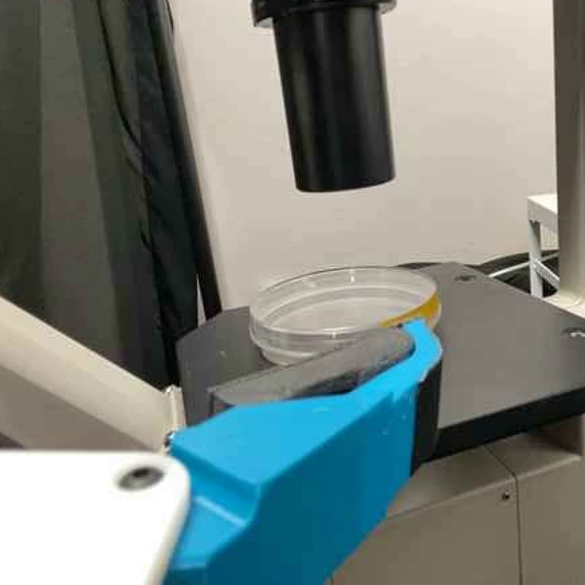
The longest side of the black tube at (328, 44) is approximately 65mm.
Going straight from the petri dish at (313, 313) to the black tube at (328, 44) covers 105mm.
The true width of the black tube at (328, 44) is 39mm.
Along the camera's viewing axis, the petri dish at (313, 313) is 251mm out.
